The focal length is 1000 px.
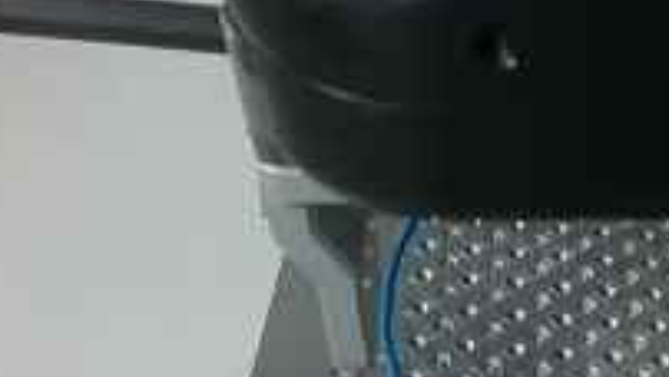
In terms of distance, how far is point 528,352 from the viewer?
39.7cm

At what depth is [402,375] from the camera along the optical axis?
0.389 metres

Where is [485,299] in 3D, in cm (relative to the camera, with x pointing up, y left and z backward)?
(-4.7, -6.4, -42.4)

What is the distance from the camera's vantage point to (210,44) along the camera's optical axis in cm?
67.6

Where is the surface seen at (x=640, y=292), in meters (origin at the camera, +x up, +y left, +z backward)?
(-0.044, -0.132, -0.422)

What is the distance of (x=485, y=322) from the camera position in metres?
0.411

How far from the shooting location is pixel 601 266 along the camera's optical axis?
43.7 cm

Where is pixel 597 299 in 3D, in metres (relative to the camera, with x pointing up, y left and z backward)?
(-0.047, -0.112, -0.420)

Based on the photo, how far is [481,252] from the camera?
0.445 meters

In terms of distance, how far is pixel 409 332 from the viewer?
1.337 ft

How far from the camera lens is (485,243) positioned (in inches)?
17.74

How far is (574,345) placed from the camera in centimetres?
39.9
